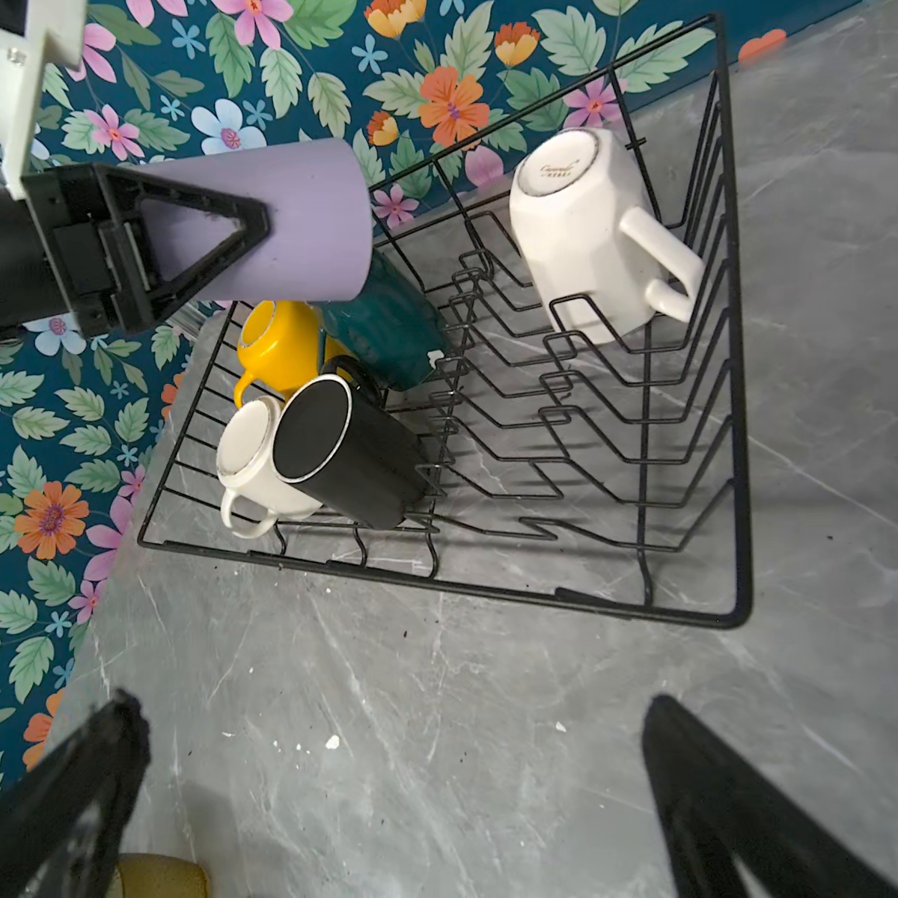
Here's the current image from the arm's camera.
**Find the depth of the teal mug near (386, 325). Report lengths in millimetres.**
The teal mug near (386, 325) sits about 404 mm away.

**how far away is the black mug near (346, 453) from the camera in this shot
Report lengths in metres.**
Roughly 0.332 m from the viewpoint.

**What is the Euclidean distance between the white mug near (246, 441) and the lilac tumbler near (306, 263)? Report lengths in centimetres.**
It's about 18.4 cm.

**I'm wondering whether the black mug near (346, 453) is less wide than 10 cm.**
Yes

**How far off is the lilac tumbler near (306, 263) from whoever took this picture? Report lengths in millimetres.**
I'd estimate 289 mm.

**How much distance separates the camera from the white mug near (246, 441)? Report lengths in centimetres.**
Somewhere near 42.7 cm.

